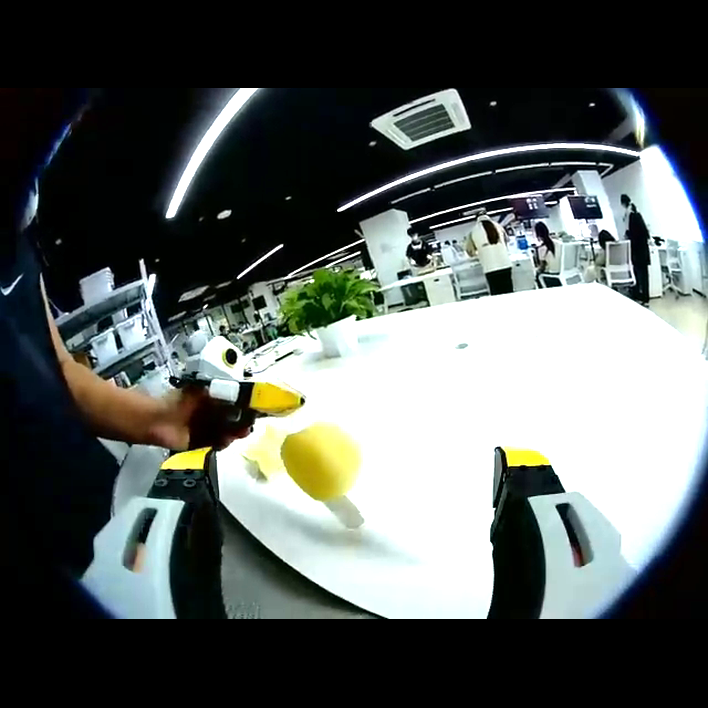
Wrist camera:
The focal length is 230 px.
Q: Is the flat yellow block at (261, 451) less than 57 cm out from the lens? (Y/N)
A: Y
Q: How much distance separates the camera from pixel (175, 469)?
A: 7.0 cm
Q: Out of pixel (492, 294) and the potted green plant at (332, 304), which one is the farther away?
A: pixel (492, 294)
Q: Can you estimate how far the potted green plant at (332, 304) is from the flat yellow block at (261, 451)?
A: 54.7 cm
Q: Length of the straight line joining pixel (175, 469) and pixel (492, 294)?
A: 295.5 cm
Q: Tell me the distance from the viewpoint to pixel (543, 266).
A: 183.0 cm
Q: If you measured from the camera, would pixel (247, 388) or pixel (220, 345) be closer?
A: pixel (247, 388)
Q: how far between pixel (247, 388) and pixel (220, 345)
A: 10.4 cm
